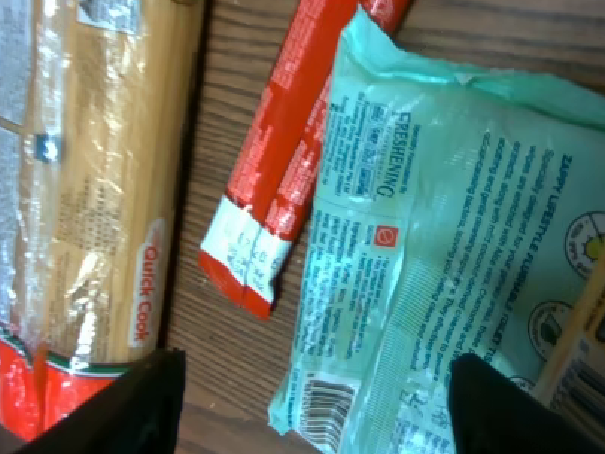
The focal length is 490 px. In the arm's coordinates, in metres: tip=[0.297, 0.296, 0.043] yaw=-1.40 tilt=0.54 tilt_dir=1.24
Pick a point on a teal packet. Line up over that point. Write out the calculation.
Teal packet: at (488, 162)
Going straight down, the gripper lands at: (374, 321)
Gap right in the image: about 0.025 m
Gap up in the image: about 0.041 m
Image right, in the arm's axes = (cos(yaw), sin(yaw)) = (cos(-1.40), sin(-1.40)) = (0.170, -0.985)
Image up, in the arm's axes = (-sin(yaw), cos(yaw)) = (0.985, 0.170)
Move = gap right * image right + gap up * image up = 0.025 * (0.170, -0.985) + 0.041 * (0.985, 0.170) = (0.045, -0.018) m
New position = tip + move = (0.297, 0.296) + (0.045, -0.018) = (0.342, 0.278) m
Length of the move = sqrt(0.045^2 + (-0.018)^2) = 0.048 m
Lined up already (within 0.02 m)? 0.048 >= 0.02, so no
